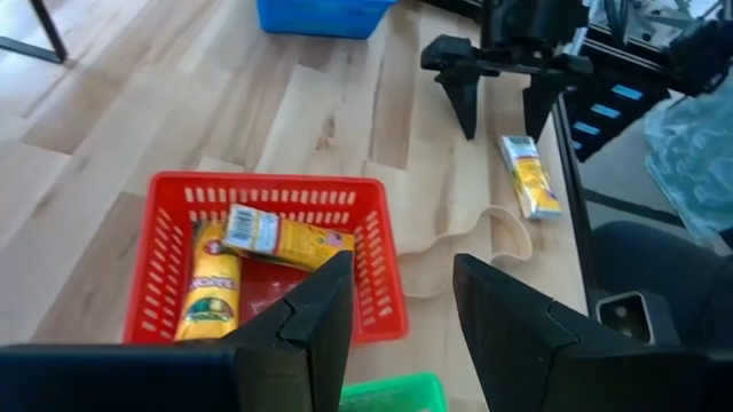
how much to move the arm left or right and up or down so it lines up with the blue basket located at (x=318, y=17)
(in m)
left by 0.066, up by 0.114
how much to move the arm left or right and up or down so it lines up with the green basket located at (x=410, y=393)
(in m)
right by 0.014, down by 0.119
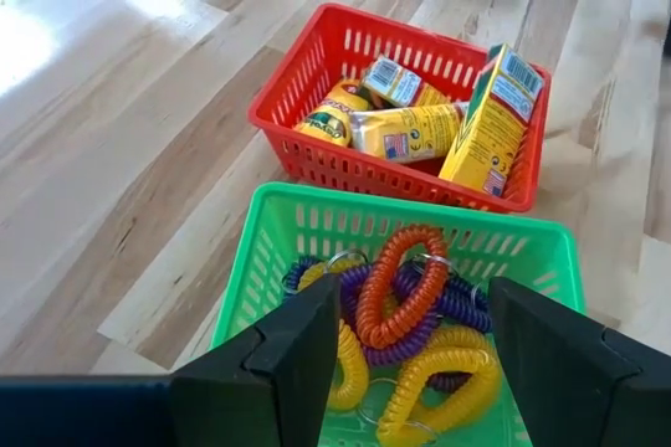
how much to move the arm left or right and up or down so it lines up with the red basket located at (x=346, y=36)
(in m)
left by 0.031, up by 0.083
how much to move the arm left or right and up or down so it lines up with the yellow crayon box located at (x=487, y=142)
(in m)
right by 0.052, up by 0.023
